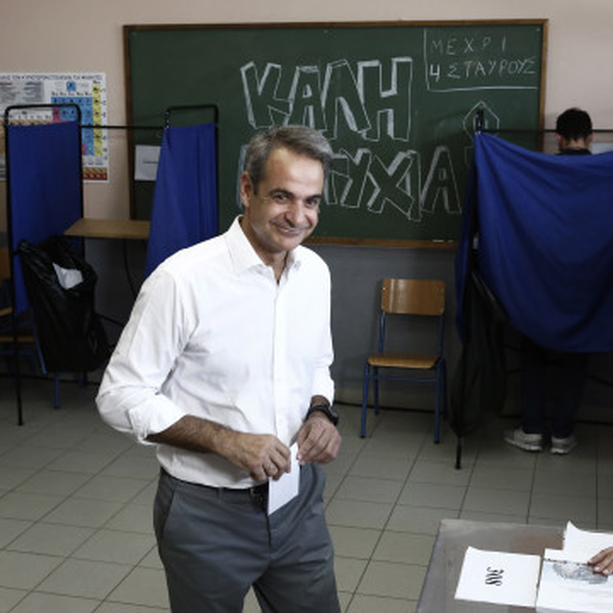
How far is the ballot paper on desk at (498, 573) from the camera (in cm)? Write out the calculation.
Edges: (459, 573), (538, 583)
Physical size ≈ 15.5 cm
Size in the image = sqrt((538 - 459)^2 + (583 - 573)^2) = 80 px
Focal length ≈ 990 px
Distance = focal length * physical size / size in the image = 990 * 15.5 / 80 = 191.8 cm
